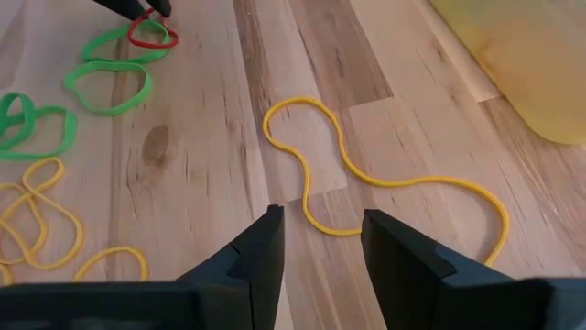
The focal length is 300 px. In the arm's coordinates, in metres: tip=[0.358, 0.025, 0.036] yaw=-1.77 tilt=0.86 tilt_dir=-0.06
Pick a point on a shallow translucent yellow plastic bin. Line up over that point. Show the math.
Shallow translucent yellow plastic bin: at (522, 36)
Going straight down, the gripper lands at: (335, 246)
Offset right in the image ≈ 0.123 m
Offset up in the image ≈ 0.123 m
Image right, in the arm's axes = (cos(yaw), sin(yaw)) = (cos(-1.77), sin(-1.77)) = (-0.198, -0.980)
Image up, in the arm's axes = (-sin(yaw), cos(yaw)) = (0.980, -0.198)
Move = offset right · image right + offset up · image up = 0.123 · (-0.198, -0.980) + 0.123 · (0.980, -0.198) = (0.096, -0.145) m
New position = tip + move = (0.358, 0.025) + (0.096, -0.145) = (0.454, -0.120) m
Length of the move = √(0.096² + (-0.145)²) = 0.174 m
Lined up before moving (within 0.02 m)? 0.174 ≥ 0.02, so no
